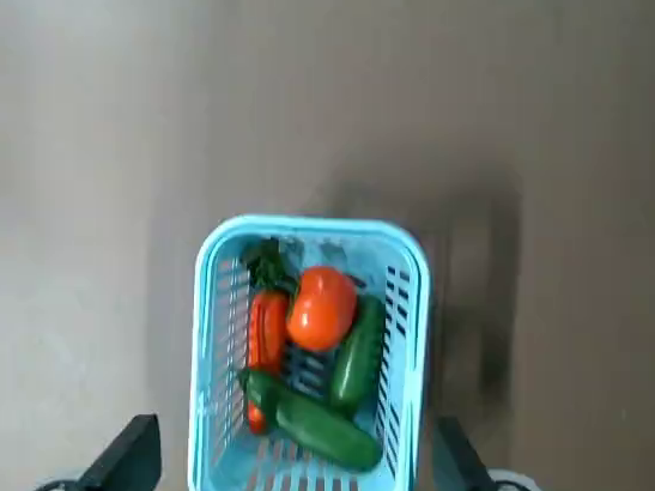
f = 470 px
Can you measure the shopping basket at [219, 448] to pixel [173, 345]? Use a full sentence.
A straight line from the shopping basket at [219, 448] to pixel [173, 345] would be 15.2 cm long.

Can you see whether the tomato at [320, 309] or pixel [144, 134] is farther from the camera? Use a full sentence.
Ranking the tomato at [320, 309] and pixel [144, 134] by depth, the farther comes out as pixel [144, 134].

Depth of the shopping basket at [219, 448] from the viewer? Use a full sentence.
The range from the camera to the shopping basket at [219, 448] is 44.4 cm.

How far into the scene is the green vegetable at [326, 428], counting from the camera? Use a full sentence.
The estimated depth of the green vegetable at [326, 428] from the camera is 46.9 cm.

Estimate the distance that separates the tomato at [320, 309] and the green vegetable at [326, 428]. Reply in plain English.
Straight-line distance, the tomato at [320, 309] to the green vegetable at [326, 428]: 12.3 cm.

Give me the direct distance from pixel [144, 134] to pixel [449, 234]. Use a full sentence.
The Euclidean distance from pixel [144, 134] to pixel [449, 234] measures 37.2 cm.

